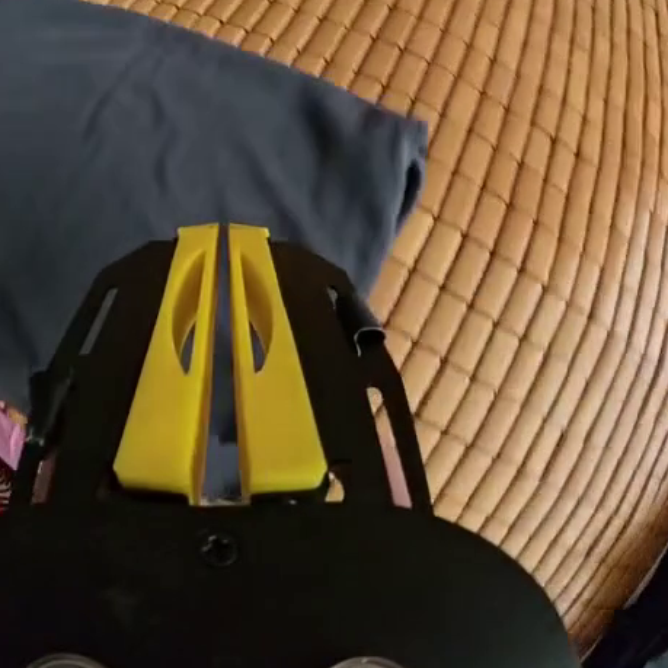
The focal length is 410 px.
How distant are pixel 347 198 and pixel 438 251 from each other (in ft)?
0.227

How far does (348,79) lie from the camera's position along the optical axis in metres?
0.249

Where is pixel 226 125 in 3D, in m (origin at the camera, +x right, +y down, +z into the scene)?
(-0.067, -0.134, 0.234)

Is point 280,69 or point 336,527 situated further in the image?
point 280,69

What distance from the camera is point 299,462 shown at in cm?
6.7

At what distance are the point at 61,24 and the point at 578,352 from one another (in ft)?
1.542

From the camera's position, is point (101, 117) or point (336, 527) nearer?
point (336, 527)

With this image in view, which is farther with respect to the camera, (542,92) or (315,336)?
(542,92)

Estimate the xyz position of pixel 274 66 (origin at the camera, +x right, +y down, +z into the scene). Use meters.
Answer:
(-0.033, -0.180, 0.235)

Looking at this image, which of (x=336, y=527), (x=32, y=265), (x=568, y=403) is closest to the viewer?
(x=336, y=527)

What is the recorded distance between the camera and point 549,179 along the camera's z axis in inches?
10.65

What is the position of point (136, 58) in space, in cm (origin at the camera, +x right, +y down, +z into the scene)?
(-13.7, -19.6, 22.3)

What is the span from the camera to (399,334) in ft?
0.837

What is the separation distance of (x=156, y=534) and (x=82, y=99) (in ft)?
0.977

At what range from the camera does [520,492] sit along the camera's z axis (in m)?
0.271

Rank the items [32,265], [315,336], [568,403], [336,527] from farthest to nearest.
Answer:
[568,403], [32,265], [315,336], [336,527]

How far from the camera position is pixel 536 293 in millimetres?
266

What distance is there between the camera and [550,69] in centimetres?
27.3

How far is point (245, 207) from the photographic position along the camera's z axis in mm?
236

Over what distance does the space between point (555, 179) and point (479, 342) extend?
132 millimetres

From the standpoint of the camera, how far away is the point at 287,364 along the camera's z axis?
0.261 ft

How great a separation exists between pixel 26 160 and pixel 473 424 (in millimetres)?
356

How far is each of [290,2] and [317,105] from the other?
0.366 feet
